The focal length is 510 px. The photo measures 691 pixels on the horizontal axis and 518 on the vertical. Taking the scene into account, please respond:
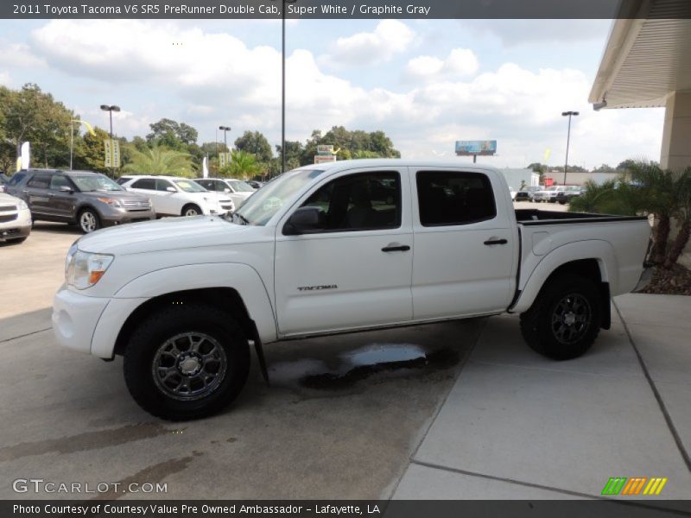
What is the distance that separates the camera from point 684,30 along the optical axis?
7703mm

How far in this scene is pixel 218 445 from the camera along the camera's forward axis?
11.2 ft

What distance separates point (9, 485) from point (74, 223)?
1288cm

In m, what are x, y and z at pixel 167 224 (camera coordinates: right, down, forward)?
(-1.51, -0.30, 4.31)

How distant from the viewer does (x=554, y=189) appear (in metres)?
50.0

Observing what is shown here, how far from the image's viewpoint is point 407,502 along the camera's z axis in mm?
2824

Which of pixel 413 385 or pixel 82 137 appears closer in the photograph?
pixel 413 385

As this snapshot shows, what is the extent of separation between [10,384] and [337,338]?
3103 mm

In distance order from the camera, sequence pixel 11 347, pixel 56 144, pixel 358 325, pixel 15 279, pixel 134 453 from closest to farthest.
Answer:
pixel 134 453 < pixel 358 325 < pixel 11 347 < pixel 15 279 < pixel 56 144

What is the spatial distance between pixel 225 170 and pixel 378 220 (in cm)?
4121

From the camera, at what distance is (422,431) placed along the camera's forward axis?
360 cm

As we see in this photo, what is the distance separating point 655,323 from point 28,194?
51.7 feet

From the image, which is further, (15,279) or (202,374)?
(15,279)

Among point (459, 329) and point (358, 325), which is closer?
point (358, 325)

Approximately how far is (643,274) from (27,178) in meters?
16.1

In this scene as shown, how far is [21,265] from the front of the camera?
32.2ft

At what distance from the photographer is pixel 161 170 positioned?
35500mm

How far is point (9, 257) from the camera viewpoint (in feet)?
34.9

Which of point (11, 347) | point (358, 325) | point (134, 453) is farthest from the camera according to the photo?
point (11, 347)

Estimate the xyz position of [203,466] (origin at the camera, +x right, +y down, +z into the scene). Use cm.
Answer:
(-88, 129, 317)

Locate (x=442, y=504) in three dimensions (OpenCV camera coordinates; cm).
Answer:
(54, 136, 281)

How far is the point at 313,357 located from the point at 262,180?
218ft

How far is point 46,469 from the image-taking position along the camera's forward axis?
3141 mm
